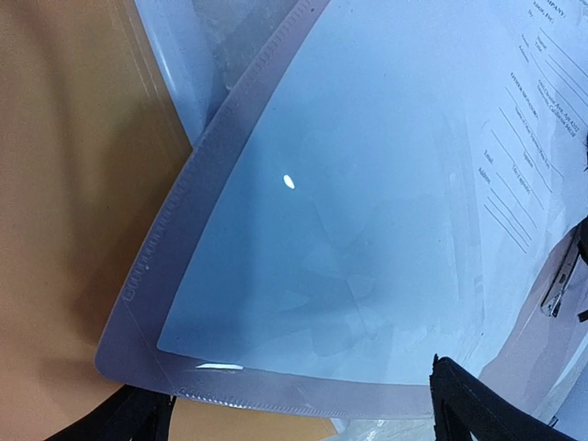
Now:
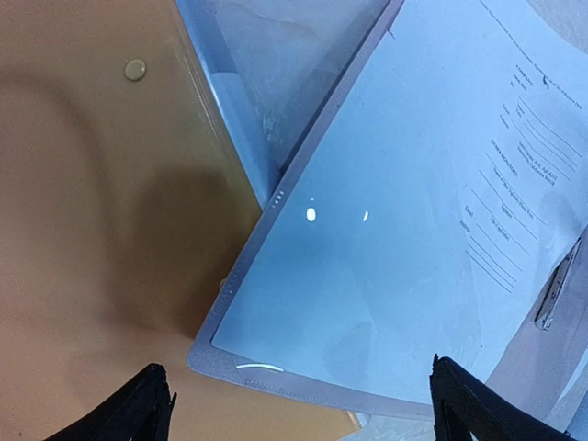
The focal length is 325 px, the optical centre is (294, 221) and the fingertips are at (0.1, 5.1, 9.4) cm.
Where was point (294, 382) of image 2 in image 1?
[254, 386]
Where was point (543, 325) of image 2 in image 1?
[549, 311]
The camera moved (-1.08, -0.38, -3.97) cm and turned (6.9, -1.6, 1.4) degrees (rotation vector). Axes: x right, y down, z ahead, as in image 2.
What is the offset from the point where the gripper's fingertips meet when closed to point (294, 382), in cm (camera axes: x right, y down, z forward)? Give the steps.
Same point in image 1: (254, 386)
Lens distortion: significant, but it mostly cancels in the depth
Corrected for the turn = (254, 386) rotated by (-6.9, 1.6, -1.4) degrees = (265, 439)
Disparity in y = 439 - 382 = 57 px
Pixels from centre = 439 - 221 = 218 px
Depth = (focal length * move down - pixels from centre * move ahead) / disparity = (325 * (-0.38) - 218 * (-3.97)) / 57 = (-123.5 - (-865.46)) / 57 = 741.96 / 57 = 13.0 cm
Right of the camera ≈ 0.0 cm
Down from the camera ≈ 7.0 cm
Offset = (right, down, depth) - fingertips = (0.0, 7.0, 13.0) - (0.1, 5.1, 9.4) = (-0.1, 1.9, 3.6) cm
Between the fingers? no
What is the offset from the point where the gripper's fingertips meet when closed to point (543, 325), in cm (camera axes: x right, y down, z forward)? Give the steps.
Same point in image 1: (549, 311)
Lens distortion: significant, but it mostly cancels in the depth
Corrected for the turn = (549, 311) rotated by (-6.9, 1.6, -1.4) degrees = (578, 351)
Disparity in x = 578 - 543 = 35 px
Pixels from centre = 578 - 294 = 284 px
Depth = (focal length * move right - pixels from centre * move ahead) / disparity = (325 * (-1.08) - 284 * (-3.97)) / 35 = (-351 - (-1127.48)) / 35 = 776.48 / 35 = 22.2 cm
Right of the camera ≈ 22.4 cm
Down from the camera ≈ 9.5 cm
Offset = (right, down, depth) - fingertips = (22.4, 9.5, 22.2) - (0.1, 5.1, 9.4) = (22.3, 4.4, 12.8) cm
Between the fingers? no
